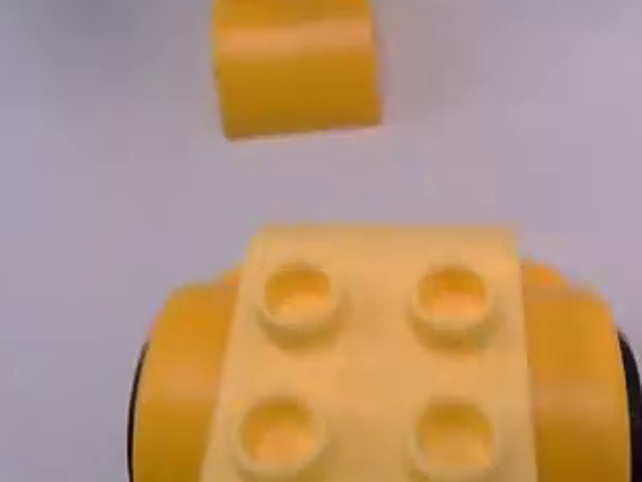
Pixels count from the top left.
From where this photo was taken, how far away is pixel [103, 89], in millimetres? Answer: 186
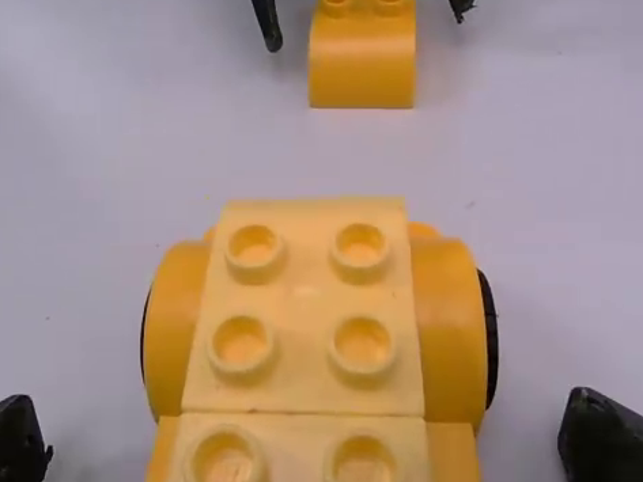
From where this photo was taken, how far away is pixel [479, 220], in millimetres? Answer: 135
